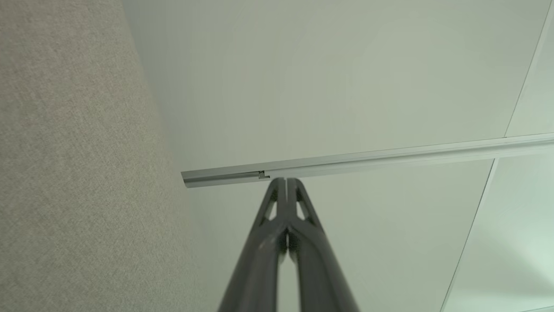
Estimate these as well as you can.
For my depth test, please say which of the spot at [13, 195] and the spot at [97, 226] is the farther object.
The spot at [97, 226].

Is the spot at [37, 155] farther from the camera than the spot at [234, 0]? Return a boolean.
false

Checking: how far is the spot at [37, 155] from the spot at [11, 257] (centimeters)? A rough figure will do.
Estimated: 6 centimetres.

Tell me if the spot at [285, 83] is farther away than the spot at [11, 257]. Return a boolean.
true

